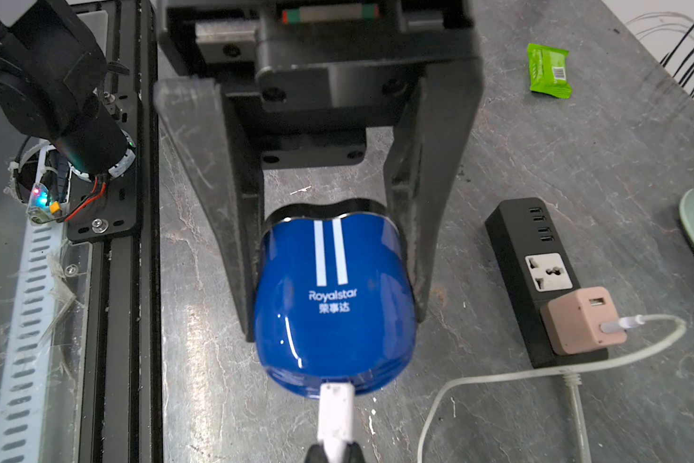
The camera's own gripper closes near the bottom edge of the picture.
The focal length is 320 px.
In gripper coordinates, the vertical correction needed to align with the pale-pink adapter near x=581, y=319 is 1.6 inches down.
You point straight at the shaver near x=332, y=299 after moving 0.0 inches left and 1.5 inches up.
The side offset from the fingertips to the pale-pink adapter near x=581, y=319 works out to 7.2 inches right.
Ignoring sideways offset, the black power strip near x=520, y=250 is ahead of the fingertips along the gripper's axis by 8.6 inches.
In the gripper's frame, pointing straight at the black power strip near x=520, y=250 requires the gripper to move down.
